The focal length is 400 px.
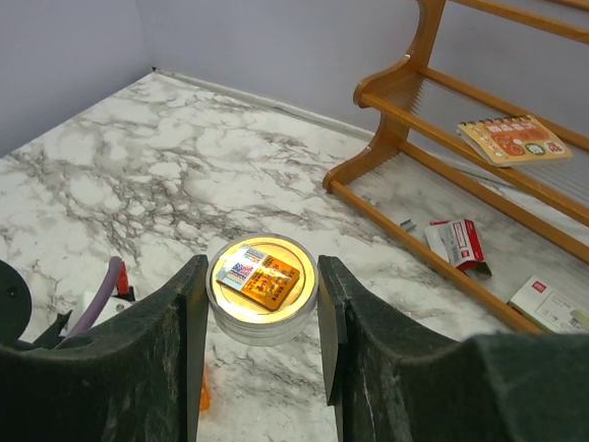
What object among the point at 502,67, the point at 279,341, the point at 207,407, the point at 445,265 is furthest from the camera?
the point at 502,67

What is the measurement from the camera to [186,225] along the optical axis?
57.0 cm

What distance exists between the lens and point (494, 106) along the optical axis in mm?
525

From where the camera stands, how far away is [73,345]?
7.0cm

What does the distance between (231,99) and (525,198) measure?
0.57m

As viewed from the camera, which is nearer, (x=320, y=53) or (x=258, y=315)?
(x=258, y=315)

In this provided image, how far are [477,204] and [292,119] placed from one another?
1.198 ft

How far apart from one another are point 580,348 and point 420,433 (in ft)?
0.10

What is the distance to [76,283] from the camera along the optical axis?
0.49 meters

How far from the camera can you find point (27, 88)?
2.299 ft

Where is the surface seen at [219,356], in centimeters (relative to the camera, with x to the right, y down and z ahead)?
(-8.3, 14.8, 43.9)

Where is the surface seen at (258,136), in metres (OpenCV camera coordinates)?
(-0.065, -0.154, 0.726)

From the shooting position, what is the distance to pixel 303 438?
386mm

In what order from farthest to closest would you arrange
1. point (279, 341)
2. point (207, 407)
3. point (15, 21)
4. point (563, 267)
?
point (15, 21), point (563, 267), point (207, 407), point (279, 341)

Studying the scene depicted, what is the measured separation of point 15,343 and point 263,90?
0.70 meters

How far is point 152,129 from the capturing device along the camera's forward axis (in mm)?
731

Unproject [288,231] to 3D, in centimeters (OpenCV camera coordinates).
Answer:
(-0.9, 1.4, 56.9)

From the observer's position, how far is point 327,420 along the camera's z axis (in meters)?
0.40

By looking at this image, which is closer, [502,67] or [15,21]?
[502,67]

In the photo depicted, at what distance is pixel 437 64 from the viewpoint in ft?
2.02

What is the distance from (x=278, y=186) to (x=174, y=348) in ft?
1.79

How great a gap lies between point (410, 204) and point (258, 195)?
232 mm

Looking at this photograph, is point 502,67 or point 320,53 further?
point 320,53
